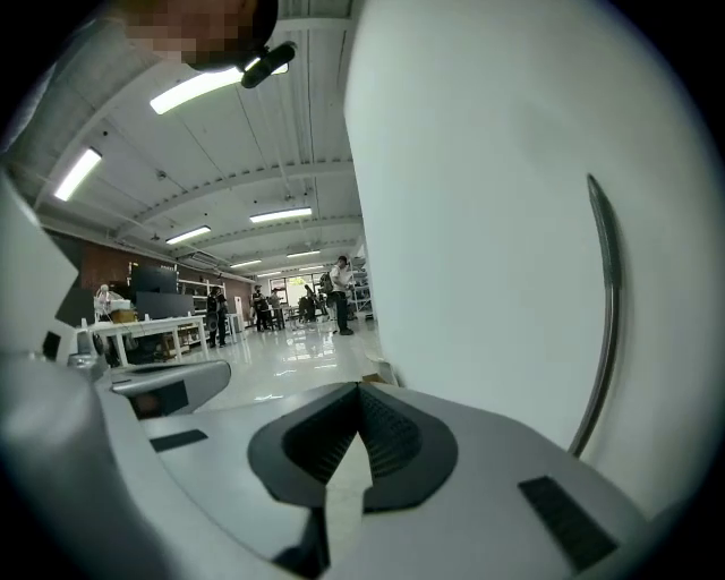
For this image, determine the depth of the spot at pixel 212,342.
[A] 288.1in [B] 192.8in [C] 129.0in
[C] 129.0in
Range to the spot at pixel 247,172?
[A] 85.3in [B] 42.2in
[A] 85.3in
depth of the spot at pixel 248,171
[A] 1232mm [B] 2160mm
[B] 2160mm
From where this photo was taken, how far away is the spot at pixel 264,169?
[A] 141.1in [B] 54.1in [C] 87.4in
[C] 87.4in
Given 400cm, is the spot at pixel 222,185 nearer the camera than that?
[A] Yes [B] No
[A] Yes
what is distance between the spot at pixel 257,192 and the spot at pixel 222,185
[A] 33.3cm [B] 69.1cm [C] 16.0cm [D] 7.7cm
[B] 69.1cm
